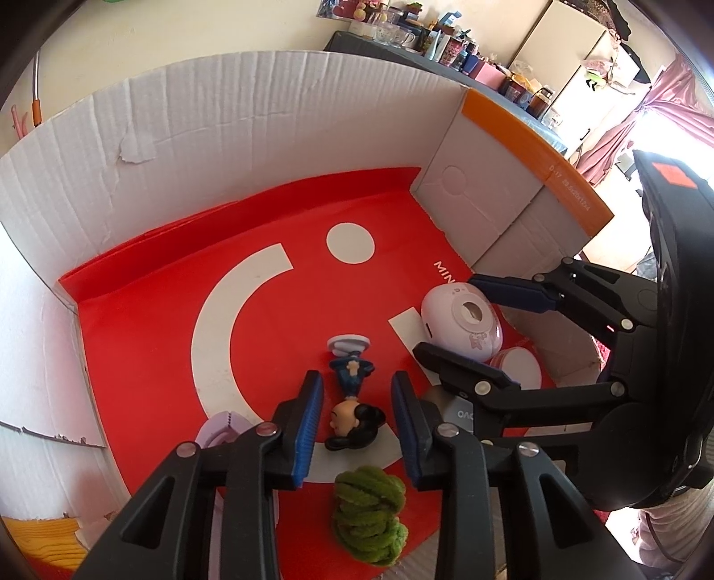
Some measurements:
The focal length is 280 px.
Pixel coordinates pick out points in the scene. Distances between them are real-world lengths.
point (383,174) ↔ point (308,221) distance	7 cm
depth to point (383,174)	18 cm
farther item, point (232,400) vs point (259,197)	Point (259,197)
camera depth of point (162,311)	12 cm
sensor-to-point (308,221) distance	17 cm
